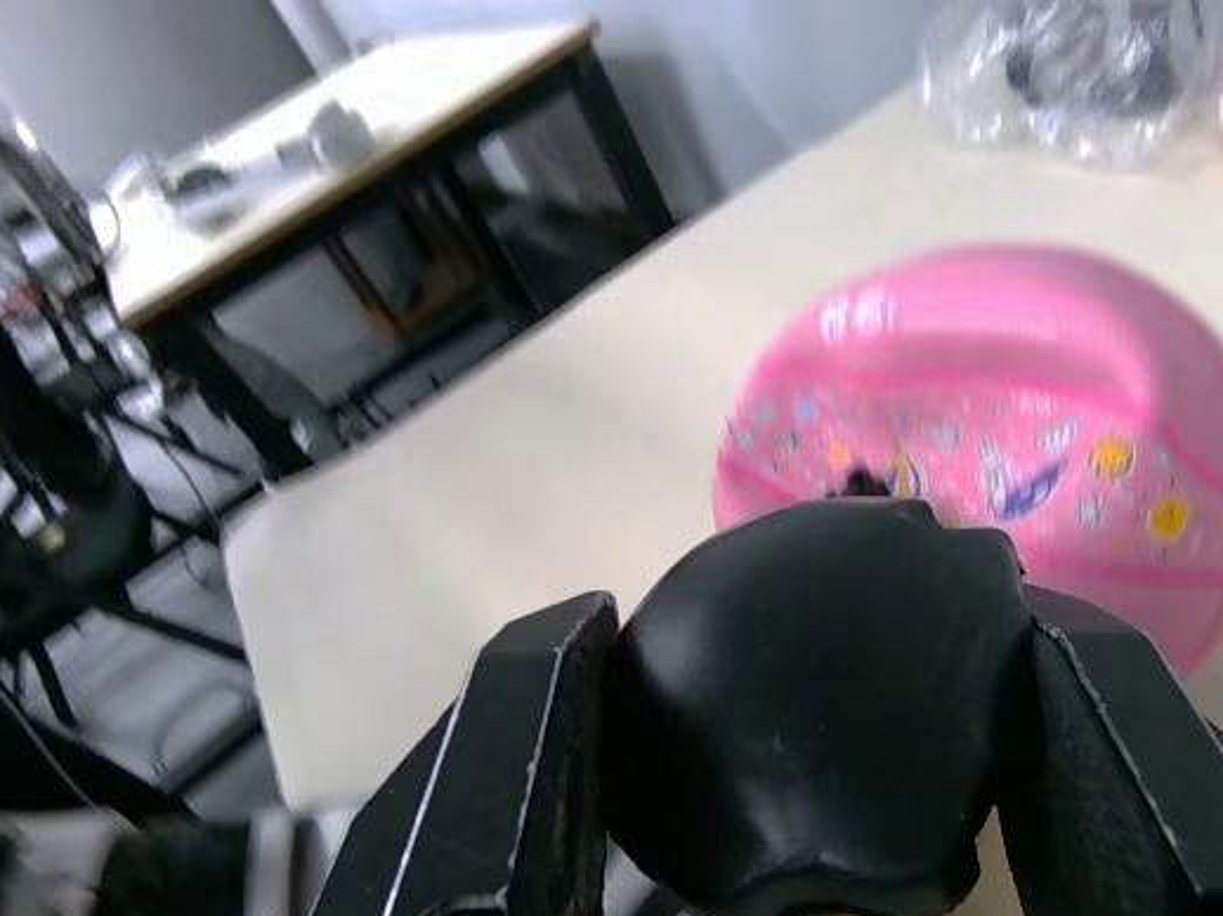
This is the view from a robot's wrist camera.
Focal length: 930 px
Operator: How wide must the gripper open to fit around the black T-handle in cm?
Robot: 3.7 cm
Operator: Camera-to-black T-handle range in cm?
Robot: 7.6 cm
